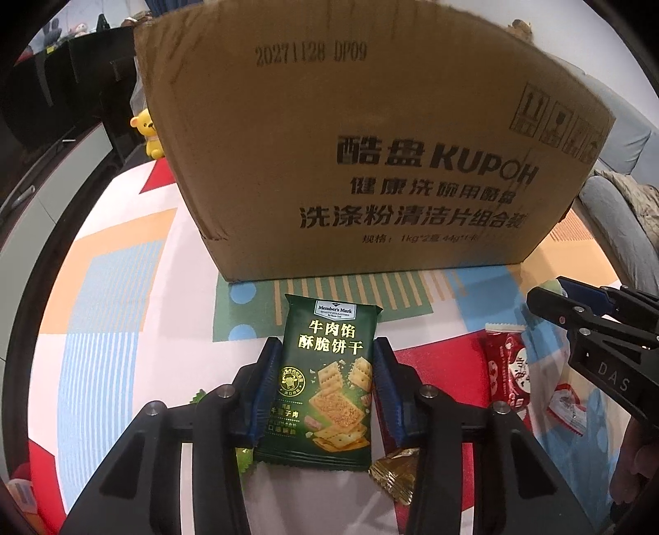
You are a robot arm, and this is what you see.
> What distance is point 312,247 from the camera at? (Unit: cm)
Estimated at 13.0 cm.
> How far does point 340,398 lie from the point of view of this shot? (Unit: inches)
About 4.0 in.
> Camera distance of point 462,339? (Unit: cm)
13.4 cm from the camera.
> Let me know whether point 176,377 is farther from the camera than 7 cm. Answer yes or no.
Yes
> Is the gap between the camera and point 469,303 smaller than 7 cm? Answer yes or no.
No
